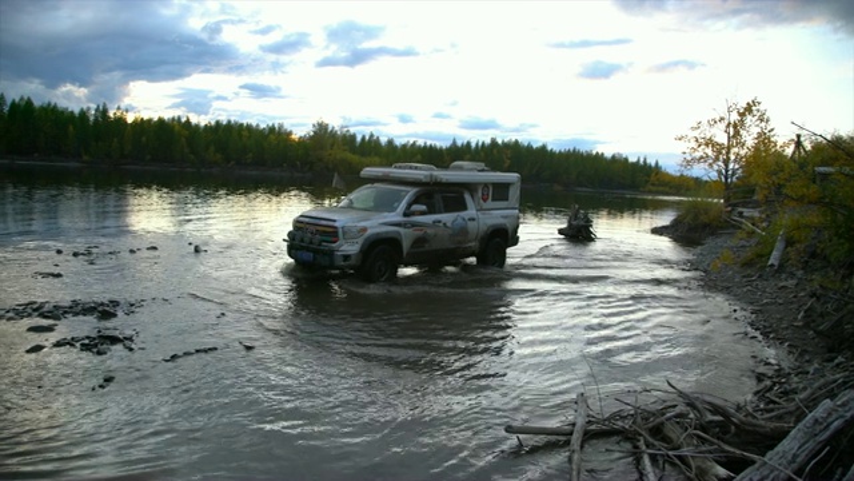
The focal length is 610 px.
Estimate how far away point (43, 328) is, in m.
8.188
